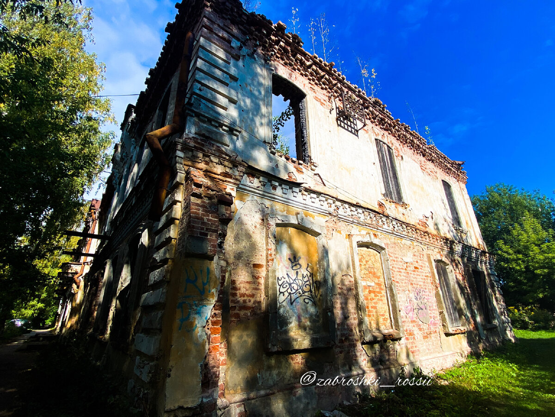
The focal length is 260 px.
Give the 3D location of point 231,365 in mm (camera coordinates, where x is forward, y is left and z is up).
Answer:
(3789, 677, -2280)

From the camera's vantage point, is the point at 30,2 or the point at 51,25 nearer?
the point at 30,2

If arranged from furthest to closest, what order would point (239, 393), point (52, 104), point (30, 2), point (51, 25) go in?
point (51, 25)
point (52, 104)
point (30, 2)
point (239, 393)

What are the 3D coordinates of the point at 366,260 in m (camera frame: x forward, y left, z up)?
(6.86, -2.36, -1.36)

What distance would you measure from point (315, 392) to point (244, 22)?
794 centimetres

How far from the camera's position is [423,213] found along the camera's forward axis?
9789 mm

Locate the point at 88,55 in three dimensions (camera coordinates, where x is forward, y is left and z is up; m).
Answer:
(13.16, 9.58, 7.71)

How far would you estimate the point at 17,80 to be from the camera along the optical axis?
7.05 m

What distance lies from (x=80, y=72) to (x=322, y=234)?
14344 millimetres

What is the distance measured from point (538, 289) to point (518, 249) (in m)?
3.66

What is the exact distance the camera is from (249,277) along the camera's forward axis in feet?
14.5

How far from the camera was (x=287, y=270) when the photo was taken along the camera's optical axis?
16.7ft

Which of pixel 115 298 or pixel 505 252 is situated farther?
pixel 505 252

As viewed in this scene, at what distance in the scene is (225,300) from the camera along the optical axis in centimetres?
400

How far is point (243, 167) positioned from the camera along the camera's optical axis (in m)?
4.95

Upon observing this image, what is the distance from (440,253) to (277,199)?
7.51m

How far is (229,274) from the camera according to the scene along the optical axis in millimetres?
4184

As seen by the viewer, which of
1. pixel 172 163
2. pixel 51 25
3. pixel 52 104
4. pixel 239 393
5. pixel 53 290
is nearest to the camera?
pixel 239 393

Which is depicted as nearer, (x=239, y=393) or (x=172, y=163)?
(x=239, y=393)

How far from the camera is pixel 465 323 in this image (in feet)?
29.8

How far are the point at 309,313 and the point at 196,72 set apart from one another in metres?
5.19

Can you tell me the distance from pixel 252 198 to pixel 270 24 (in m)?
4.75

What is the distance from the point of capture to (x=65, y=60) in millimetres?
11797
